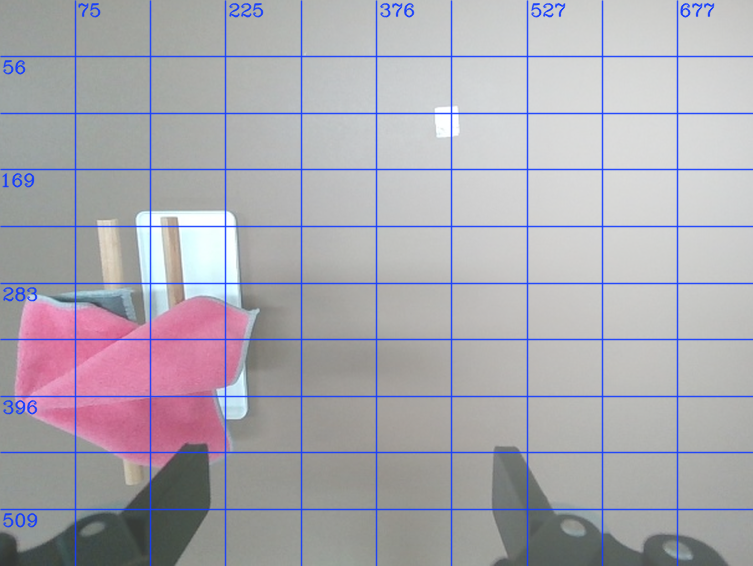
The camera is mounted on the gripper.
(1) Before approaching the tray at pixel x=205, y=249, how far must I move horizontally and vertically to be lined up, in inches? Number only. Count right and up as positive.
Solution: (-7.3, 2.2)
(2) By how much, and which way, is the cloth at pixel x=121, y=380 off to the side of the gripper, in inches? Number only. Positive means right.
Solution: -8.0
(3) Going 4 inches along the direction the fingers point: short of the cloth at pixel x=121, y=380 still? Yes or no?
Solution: yes
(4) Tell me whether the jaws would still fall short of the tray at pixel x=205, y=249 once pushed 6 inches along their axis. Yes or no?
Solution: yes
